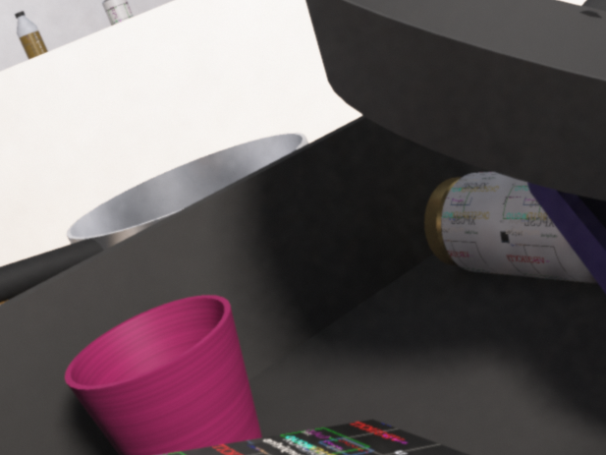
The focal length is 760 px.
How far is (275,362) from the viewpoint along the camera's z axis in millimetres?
499

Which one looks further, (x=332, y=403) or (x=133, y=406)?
(x=332, y=403)

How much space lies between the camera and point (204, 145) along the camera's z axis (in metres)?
1.04

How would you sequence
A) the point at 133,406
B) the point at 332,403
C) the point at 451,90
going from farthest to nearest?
the point at 332,403 → the point at 133,406 → the point at 451,90

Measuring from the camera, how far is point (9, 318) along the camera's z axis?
0.40m

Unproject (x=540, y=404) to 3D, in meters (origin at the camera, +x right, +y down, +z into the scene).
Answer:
(0.110, 0.082, 0.358)

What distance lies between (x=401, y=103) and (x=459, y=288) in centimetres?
24.4

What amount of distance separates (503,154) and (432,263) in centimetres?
29.2

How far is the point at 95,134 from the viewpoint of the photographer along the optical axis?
40.67 inches

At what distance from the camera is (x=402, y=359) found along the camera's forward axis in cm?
44.3

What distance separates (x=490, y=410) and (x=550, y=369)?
39mm

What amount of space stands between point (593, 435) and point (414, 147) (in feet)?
0.93

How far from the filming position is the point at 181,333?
414 mm

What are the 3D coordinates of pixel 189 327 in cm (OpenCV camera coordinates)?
(-6.2, 5.5, 41.2)

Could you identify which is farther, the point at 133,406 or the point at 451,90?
the point at 133,406

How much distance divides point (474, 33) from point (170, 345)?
0.25 metres

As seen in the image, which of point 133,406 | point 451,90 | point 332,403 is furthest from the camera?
point 332,403

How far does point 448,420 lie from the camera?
37.1 centimetres

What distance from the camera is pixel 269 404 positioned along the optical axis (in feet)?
1.47

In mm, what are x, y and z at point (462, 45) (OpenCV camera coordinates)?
(52, -59, 251)

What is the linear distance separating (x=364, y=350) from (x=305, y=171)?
0.12 metres

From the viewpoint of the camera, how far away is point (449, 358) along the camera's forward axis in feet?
1.40
